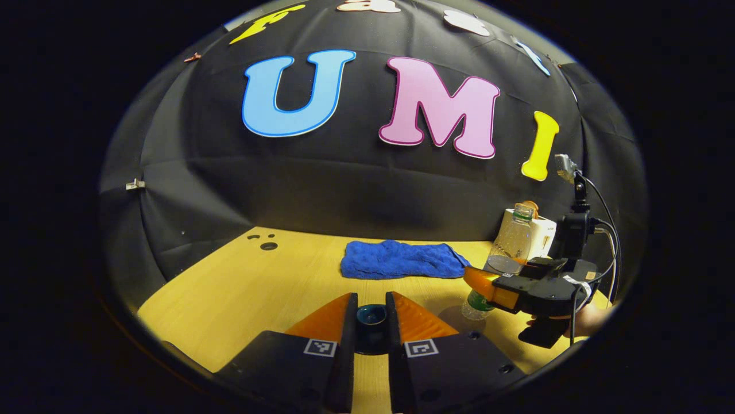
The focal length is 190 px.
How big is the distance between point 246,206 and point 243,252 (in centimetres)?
19.3

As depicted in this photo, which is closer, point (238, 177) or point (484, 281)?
point (484, 281)

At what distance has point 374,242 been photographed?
0.560 m

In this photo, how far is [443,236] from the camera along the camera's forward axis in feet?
1.894

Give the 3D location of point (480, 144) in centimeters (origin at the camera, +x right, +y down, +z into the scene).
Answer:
(32.5, -21.2, 42.0)

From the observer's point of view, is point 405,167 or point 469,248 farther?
point 469,248

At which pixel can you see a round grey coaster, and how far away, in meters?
(456,317), 0.247 meters

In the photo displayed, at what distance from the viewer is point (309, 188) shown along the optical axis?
49.9cm

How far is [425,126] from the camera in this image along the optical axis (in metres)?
0.414

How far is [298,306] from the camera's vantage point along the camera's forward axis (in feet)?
0.899

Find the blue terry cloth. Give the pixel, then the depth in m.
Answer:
(402, 260), 0.440 m

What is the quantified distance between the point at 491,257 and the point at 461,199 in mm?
341

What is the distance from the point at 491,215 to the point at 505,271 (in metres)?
0.444

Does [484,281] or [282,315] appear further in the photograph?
[282,315]

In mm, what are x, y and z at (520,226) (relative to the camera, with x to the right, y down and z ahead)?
(205, 26, 180)

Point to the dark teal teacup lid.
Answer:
(371, 315)

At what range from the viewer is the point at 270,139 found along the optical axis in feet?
1.369

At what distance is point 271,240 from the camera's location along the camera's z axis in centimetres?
52.2

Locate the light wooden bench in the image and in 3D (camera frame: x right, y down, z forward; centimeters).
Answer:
(241, 293), at (-25.4, 19.1, 26.4)

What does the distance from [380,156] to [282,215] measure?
37.5 cm

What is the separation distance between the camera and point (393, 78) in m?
0.352

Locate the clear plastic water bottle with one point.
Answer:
(509, 247)
